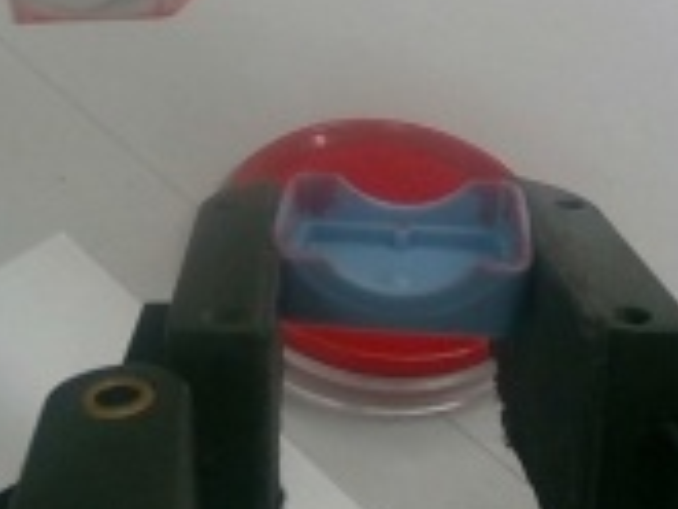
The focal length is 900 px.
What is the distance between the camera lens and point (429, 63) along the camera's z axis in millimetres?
269

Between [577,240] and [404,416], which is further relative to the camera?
[404,416]

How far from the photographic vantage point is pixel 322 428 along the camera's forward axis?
0.182 metres

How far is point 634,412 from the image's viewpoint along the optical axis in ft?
0.243

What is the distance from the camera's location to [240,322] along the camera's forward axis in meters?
0.072

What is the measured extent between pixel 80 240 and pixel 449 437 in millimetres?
97

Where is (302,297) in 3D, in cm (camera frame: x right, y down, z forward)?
(-0.3, 0.4, 8.2)

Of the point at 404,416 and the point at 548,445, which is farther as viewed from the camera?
the point at 404,416

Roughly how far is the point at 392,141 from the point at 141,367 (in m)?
0.156

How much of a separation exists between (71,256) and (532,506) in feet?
0.375

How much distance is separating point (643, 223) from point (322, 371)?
10.1 cm

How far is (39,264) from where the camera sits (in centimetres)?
20.4

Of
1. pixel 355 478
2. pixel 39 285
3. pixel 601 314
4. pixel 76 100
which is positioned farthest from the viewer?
pixel 76 100

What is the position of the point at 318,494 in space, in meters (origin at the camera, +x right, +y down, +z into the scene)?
(-0.004, 0.045, 0.172)

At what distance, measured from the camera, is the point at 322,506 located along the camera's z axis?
17.0 centimetres

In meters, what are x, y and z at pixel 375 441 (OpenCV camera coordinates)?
(0.007, 0.037, 0.181)

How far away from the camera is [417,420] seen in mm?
185

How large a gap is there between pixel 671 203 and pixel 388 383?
0.105 m

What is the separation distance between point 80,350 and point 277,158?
6.3 centimetres

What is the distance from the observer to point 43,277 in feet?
0.661

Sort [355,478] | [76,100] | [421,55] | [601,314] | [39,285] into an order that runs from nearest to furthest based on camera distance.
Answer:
[601,314], [355,478], [39,285], [76,100], [421,55]

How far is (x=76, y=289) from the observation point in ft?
0.656
